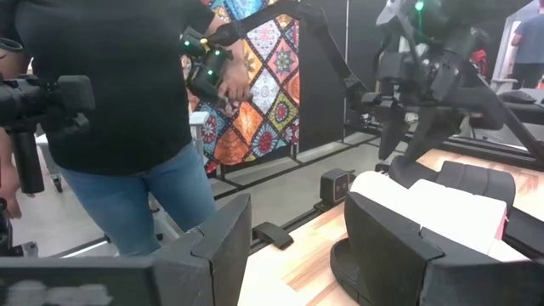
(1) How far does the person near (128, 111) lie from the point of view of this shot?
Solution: 587 mm
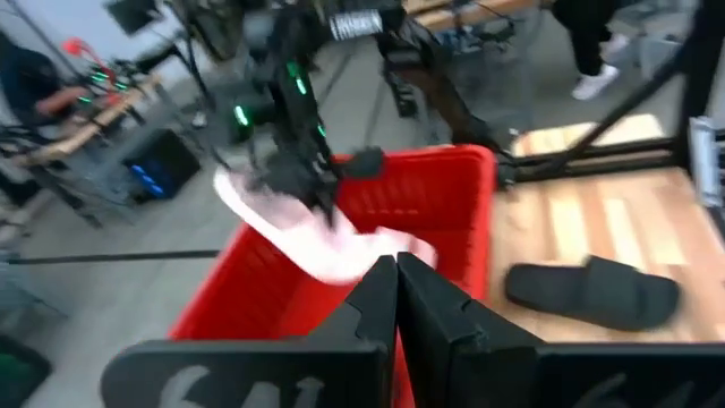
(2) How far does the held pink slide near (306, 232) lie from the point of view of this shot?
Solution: 530 mm
